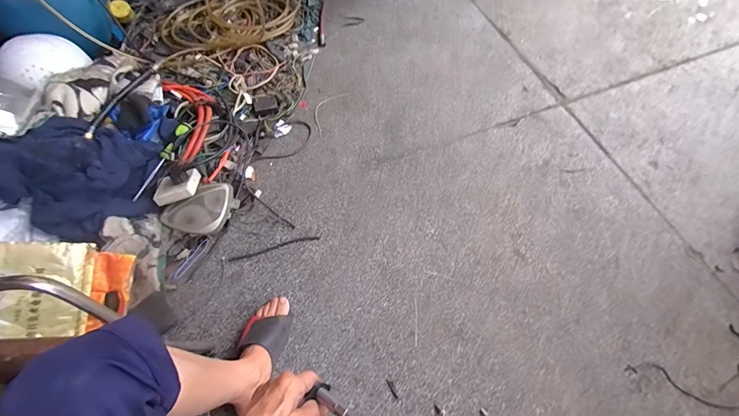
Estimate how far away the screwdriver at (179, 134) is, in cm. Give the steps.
Edges: (189, 123), (133, 200)
Actual size parallel to the image plane ≈ 22.7 cm
Size in pixels = √((189 − 133)² + (200 − 123)²) = 95 px
Focal length ≈ 340 px
Distance = focal length × actual size ÷ size in pixels = 340 × 22.7 ÷ 95 = 81.2 cm
